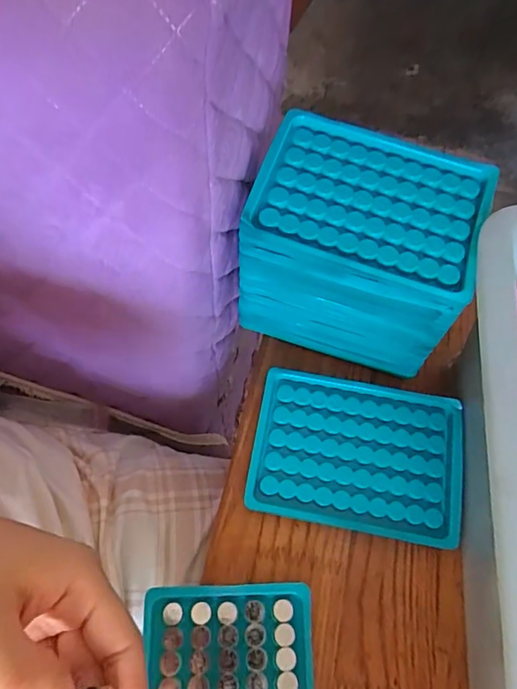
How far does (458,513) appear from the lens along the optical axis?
1.025 feet

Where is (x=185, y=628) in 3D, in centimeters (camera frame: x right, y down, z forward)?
(-4.1, 16.0, 28.4)

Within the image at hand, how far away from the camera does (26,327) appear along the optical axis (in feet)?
1.196

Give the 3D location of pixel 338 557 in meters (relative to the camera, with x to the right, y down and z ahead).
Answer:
(0.049, 0.130, 0.309)

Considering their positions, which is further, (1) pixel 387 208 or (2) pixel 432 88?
(2) pixel 432 88

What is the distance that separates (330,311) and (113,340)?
0.147 metres

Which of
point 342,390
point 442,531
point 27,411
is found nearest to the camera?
point 442,531

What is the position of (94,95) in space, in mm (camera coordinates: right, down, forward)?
(-68, -103, 210)

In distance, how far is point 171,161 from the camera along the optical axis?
230mm

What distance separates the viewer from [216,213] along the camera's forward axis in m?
0.278

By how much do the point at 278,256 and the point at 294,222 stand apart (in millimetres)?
21

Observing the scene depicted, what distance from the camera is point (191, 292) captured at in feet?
1.007

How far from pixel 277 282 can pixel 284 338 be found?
6.5 cm

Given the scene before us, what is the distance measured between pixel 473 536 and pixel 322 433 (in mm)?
108

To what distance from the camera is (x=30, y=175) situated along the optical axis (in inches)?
9.91

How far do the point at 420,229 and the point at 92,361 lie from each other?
0.808 feet

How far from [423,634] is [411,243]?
0.224 m

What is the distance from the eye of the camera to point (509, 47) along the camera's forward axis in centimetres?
115.9

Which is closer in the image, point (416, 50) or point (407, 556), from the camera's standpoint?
point (407, 556)

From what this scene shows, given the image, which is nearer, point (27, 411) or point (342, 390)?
point (342, 390)

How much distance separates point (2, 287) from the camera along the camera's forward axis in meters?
0.332

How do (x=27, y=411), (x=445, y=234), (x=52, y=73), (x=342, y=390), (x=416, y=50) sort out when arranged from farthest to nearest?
(x=416, y=50) → (x=27, y=411) → (x=342, y=390) → (x=445, y=234) → (x=52, y=73)

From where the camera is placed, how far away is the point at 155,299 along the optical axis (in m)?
0.305
